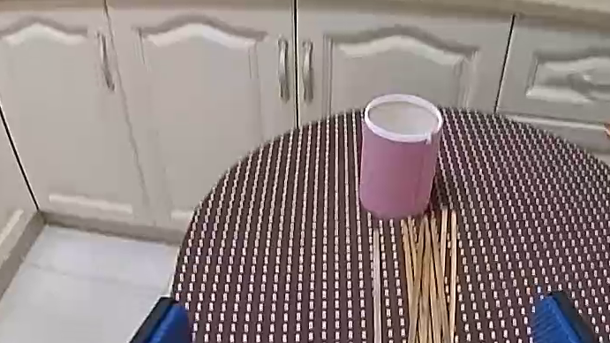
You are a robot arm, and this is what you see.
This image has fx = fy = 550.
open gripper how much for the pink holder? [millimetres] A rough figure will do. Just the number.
80
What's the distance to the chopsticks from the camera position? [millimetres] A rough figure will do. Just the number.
473
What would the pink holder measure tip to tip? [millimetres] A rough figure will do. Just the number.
137
